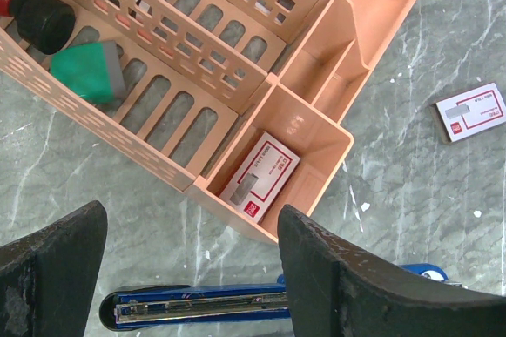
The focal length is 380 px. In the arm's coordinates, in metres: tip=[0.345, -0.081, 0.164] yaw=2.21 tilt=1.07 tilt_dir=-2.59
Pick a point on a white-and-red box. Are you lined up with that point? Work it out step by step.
White-and-red box: pixel (267, 167)
Spot straight below the gripper: (169, 219)
Gap right in the picture ≈ 0.077 m
Gap up in the picture ≈ 0.041 m
Picture right, in the arm's axes = (cos(yaw), sin(yaw)) = (cos(2.21), sin(2.21)) = (-0.597, 0.803)
Picture up, in the arm's axes = (-sin(yaw), cos(yaw)) = (-0.803, -0.597)
Move = gap right × picture right + gap up × picture up = 0.077 × (-0.597, 0.803) + 0.041 × (-0.803, -0.597) = (-0.079, 0.037) m
New position = tip + move = (0.345, -0.081) + (-0.079, 0.037) = (0.266, -0.044) m
Length of the move = √((-0.079)² + 0.037²) = 0.087 m
Lined up (within 0.02 m)? 0.087 ≥ 0.02, so no
